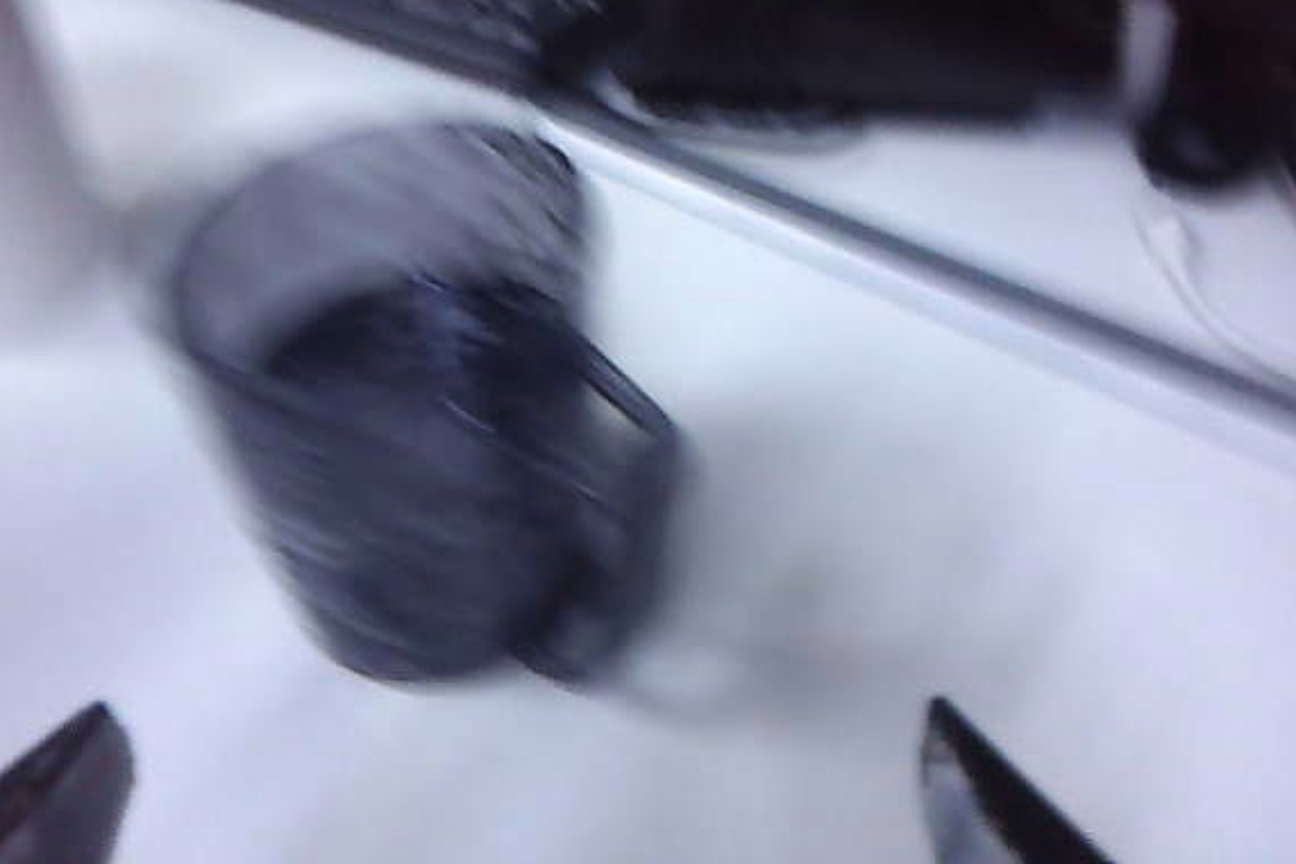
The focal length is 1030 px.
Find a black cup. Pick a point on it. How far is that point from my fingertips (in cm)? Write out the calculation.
Where the fingertips would meet: at (524, 718), depth ≈ 9.6 cm
Black cup: at (468, 432), depth ≈ 16.9 cm
Ahead = object depth - fingertip depth = 16.9 - 9.6 = 7.3 cm
Right of the fingertips ≈ -1.6 cm
Down from the fingertips ≈ -1.8 cm
Distance = √(ahead² + right² + down²) = √(7.3² + (-1.6)² + (-1.8)²) = 7.7 cm
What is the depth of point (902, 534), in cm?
24.3
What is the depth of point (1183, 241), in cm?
31.6
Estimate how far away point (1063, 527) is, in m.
0.24
